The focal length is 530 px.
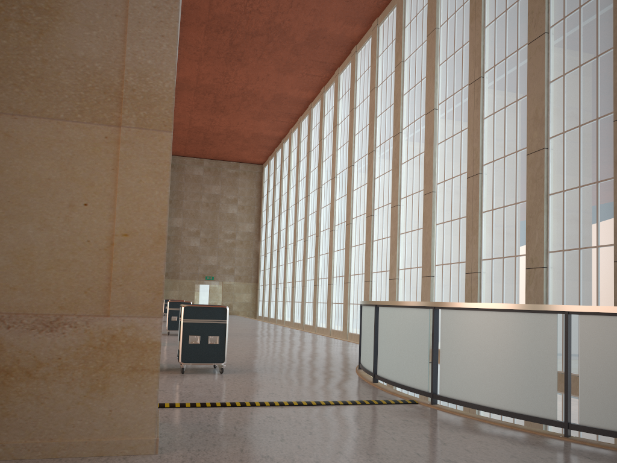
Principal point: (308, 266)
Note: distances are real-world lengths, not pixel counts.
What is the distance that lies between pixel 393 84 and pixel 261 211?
35180 mm

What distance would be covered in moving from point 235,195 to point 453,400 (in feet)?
177

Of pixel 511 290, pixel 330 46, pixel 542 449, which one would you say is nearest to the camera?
pixel 542 449

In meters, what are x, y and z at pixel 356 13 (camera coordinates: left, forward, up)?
(-2.59, 28.79, 13.65)

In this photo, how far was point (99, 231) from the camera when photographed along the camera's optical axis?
573 cm

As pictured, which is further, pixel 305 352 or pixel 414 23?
pixel 414 23

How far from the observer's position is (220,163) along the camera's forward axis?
2363 inches

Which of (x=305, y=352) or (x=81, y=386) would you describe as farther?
(x=305, y=352)

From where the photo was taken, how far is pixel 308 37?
31592mm

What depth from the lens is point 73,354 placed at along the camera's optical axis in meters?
5.57

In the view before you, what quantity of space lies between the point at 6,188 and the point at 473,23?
18.8 m

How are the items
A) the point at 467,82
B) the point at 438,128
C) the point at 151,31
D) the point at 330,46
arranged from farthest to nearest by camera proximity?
the point at 330,46, the point at 438,128, the point at 467,82, the point at 151,31

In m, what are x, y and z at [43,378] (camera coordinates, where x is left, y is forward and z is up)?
(2.73, 5.48, -1.15)

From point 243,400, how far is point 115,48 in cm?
570

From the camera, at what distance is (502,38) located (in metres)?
18.1

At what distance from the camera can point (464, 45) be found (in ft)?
67.2

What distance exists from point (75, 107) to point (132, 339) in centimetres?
257

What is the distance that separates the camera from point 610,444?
267 inches

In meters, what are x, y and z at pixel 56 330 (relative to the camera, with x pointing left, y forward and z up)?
(2.61, 5.54, -0.66)

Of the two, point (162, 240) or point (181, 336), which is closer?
point (162, 240)

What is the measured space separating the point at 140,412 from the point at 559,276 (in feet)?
42.2

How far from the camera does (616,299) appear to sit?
12893 millimetres

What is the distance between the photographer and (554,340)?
288 inches
